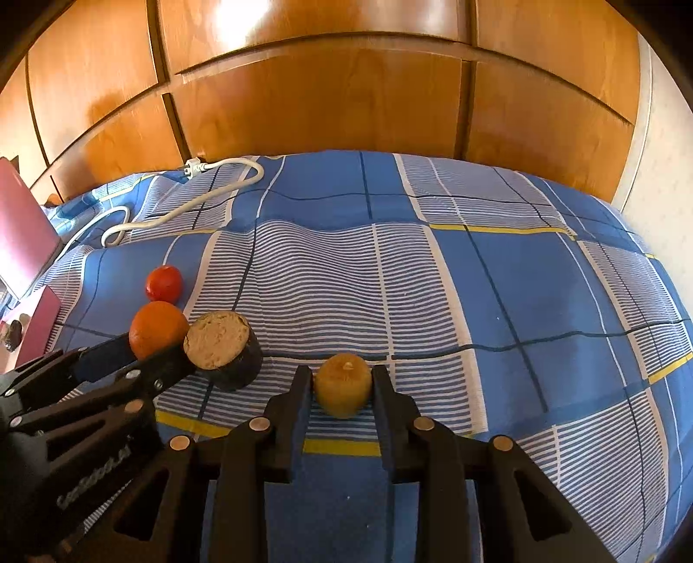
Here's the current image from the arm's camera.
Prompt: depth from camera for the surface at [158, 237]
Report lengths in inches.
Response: Looks like 7.7 in.

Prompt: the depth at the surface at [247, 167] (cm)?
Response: Around 25.7 cm.

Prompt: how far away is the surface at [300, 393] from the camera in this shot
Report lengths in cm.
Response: 9.6 cm or so.

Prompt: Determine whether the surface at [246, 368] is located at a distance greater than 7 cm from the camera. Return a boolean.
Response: true

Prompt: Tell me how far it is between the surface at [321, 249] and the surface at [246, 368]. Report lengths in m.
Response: It comes to 0.098 m.

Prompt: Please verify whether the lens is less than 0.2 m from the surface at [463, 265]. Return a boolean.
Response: true

